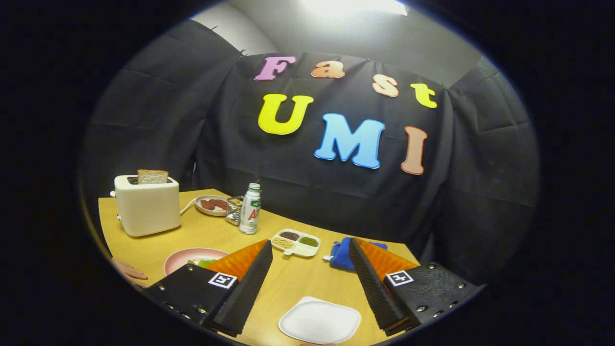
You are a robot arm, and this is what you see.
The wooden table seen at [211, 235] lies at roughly 399 mm from the camera.
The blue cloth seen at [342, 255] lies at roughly 393 mm from the camera.
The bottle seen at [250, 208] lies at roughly 478 mm from the camera.
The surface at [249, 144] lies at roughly 891 mm from the camera.
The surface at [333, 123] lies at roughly 830 mm from the camera.
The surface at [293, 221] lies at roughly 694 mm from the camera.
